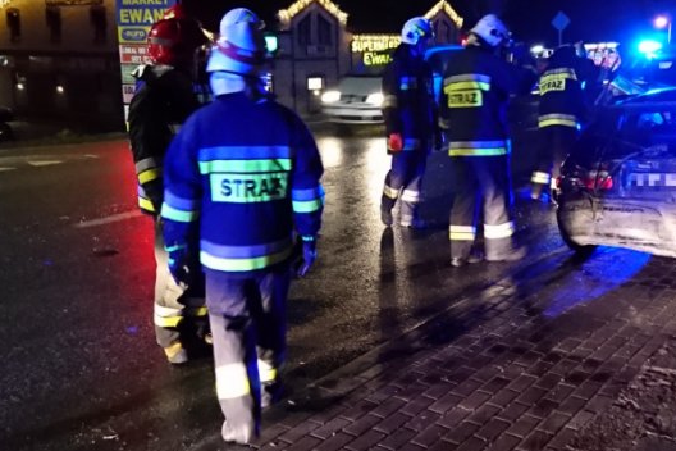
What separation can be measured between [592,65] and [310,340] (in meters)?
5.78

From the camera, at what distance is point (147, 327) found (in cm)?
583

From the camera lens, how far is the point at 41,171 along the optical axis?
13162 mm

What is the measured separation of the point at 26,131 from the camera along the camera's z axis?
1230 inches

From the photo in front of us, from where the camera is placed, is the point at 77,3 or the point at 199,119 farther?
the point at 77,3

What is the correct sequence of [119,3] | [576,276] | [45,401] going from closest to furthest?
[45,401], [576,276], [119,3]

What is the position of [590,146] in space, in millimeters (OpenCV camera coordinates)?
(2145, -668, 6747)

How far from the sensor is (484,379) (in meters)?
4.66

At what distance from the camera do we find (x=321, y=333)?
18.4 feet

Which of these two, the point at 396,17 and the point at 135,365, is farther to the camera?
the point at 396,17

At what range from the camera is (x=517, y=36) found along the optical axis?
4203 cm

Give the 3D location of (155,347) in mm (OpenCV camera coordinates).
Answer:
(-1199, 806, 5442)

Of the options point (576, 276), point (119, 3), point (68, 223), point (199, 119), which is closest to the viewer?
point (199, 119)

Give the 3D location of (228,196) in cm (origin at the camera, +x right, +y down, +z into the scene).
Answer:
(-49, -13, 371)

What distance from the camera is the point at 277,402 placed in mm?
4464

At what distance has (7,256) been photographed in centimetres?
769

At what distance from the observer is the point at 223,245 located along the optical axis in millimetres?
3739

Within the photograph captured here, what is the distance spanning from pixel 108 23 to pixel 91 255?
30.3 meters

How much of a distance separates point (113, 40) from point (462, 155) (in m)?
31.4

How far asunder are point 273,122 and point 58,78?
38.3 m

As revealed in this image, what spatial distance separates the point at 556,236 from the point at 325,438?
4766mm

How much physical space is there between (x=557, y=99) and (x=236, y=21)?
5.91 meters

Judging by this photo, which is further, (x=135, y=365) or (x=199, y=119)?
(x=135, y=365)
